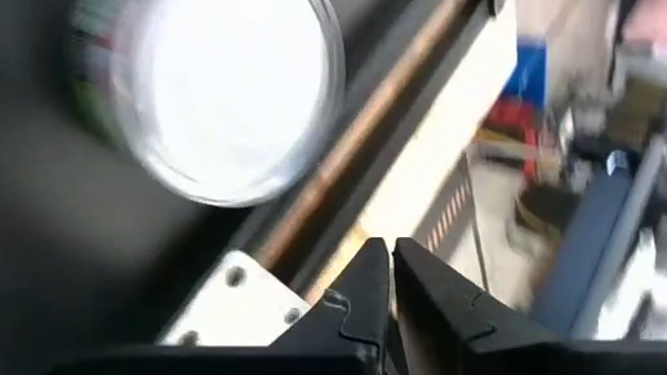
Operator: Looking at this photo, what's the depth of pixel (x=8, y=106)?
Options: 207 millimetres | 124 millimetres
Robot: 124 millimetres
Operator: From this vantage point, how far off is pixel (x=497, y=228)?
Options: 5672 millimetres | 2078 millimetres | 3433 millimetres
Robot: 3433 millimetres
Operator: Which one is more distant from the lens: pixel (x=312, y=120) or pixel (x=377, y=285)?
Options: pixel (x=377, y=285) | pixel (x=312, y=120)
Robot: pixel (x=312, y=120)
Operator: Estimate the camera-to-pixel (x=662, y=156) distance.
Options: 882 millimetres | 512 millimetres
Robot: 512 millimetres
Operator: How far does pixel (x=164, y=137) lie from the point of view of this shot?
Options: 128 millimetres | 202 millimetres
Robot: 128 millimetres
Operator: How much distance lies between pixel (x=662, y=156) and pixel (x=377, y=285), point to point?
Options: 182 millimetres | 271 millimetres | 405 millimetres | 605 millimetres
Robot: 605 millimetres
